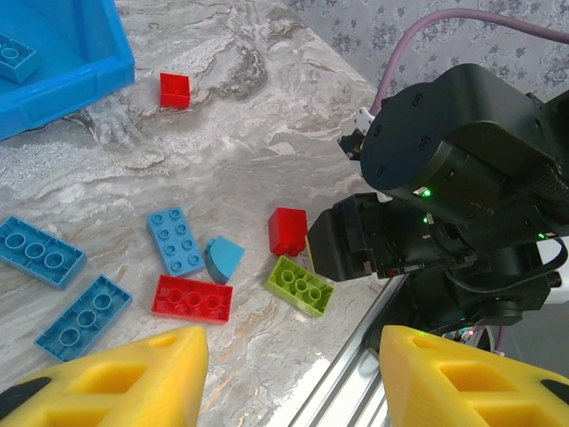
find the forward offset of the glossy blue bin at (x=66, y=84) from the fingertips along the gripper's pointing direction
10.0 inches

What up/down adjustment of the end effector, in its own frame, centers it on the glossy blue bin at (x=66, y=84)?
Up: 1.7 inches

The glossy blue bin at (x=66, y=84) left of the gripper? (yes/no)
Yes

